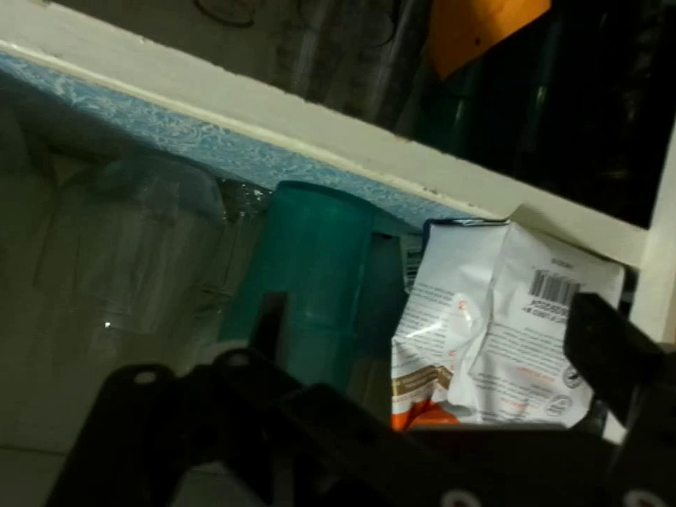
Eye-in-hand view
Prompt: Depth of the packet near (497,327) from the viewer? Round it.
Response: 26 cm.

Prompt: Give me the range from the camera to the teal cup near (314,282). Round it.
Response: 30 cm.

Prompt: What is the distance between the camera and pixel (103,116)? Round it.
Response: 26 cm.

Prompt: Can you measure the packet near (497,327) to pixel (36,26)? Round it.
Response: 24 cm.

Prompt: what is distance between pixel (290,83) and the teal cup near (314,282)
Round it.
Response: 27 cm.

